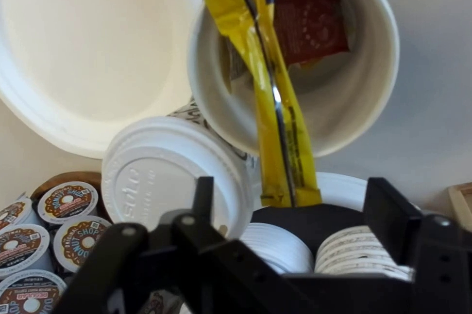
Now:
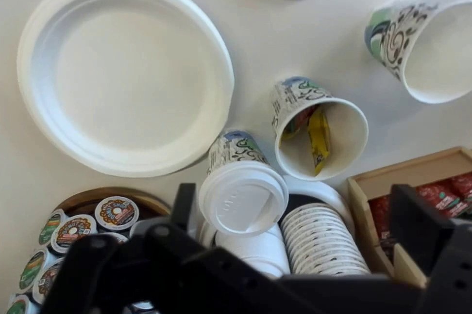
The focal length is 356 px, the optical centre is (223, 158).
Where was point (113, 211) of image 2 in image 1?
[63, 198]
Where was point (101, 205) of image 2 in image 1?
[53, 190]
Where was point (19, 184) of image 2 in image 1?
[2, 159]
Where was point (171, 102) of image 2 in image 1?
[132, 47]
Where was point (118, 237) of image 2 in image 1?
[37, 232]
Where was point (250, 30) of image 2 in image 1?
out of view
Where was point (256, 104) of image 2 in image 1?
hidden
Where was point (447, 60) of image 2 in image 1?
out of view
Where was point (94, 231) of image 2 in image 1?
[20, 219]
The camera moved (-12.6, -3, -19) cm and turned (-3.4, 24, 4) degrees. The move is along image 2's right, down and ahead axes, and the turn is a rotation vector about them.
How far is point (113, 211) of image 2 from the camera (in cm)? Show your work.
Same point in image 1: (63, 198)
Lens distortion: small
With the camera's turn undone = (63, 198) rotated by (3.4, -24, -4) degrees = (-168, 208)
Parallax in x = -168 − 113 = -281 px
Pixels from centre = -168 − 223 = -391 px
Depth = (focal length × move right − pixels from centre × move ahead) ÷ parallax = (356 × (-12.6) − (-391) × (-19)) ÷ (-281) = (-4485.6 − 7429) ÷ (-281) = -11914.6 ÷ (-281) = 42.4 cm
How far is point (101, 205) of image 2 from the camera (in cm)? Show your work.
Same point in image 1: (53, 190)
Lens distortion: small
With the camera's turn undone = (53, 190) rotated by (3.4, -24, -4) degrees = (-188, 199)
Parallax in x = -188 − 101 = -289 px
Pixels from centre = -188 − 223 = -411 px
Depth = (focal length × move right − pixels from centre × move ahead) ÷ parallax = (356 × (-12.6) − (-411) × (-19)) ÷ (-289) = (-4485.6 − 7809) ÷ (-289) = -12294.6 ÷ (-289) = 42.5 cm
